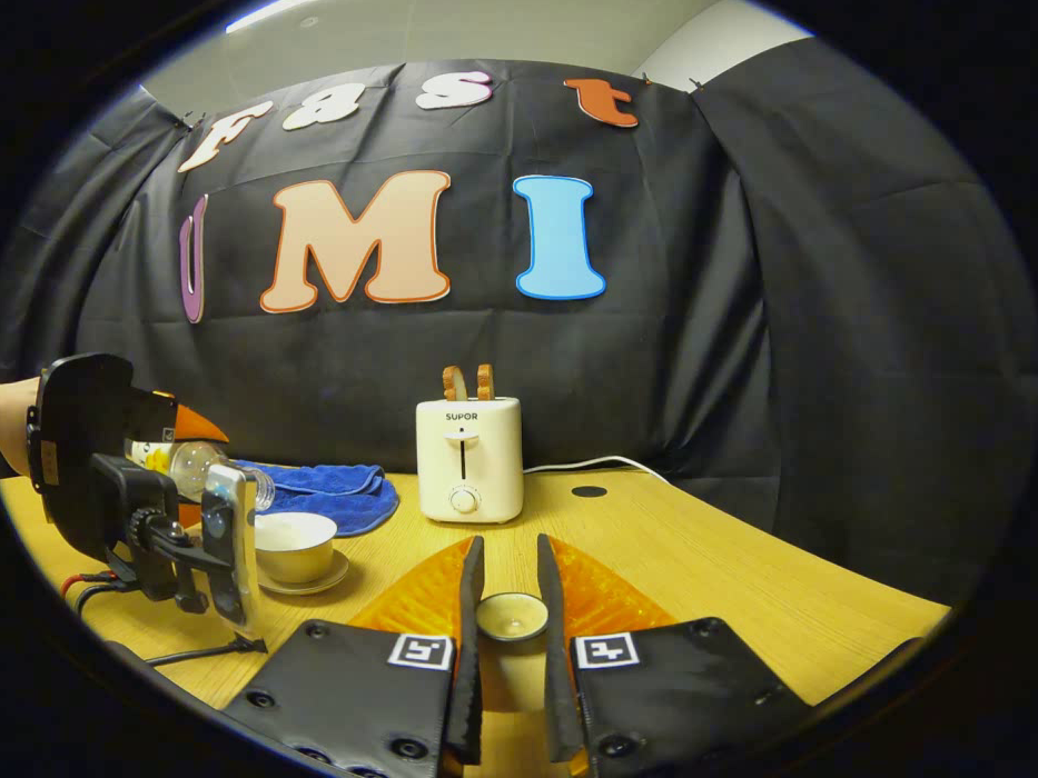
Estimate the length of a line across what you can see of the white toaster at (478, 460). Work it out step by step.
Real span ≈ 13.3 cm
Opposite edges: (417, 462), (522, 459)
Apparent span = √((522 - 417)² + (462 - 459)²) = 105 px
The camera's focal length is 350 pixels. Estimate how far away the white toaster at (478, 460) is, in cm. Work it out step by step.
Distance from the camera = focal length · real span / apparent span = 350 · 13.3 / 105 = 44.3 cm
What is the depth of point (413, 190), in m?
0.610
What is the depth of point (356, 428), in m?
0.662
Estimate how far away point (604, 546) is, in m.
0.346
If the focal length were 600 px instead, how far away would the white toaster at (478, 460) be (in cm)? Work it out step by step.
Distance from the camera = focal length · real span / apparent span = 600 · 13.3 / 105 = 76.0 cm
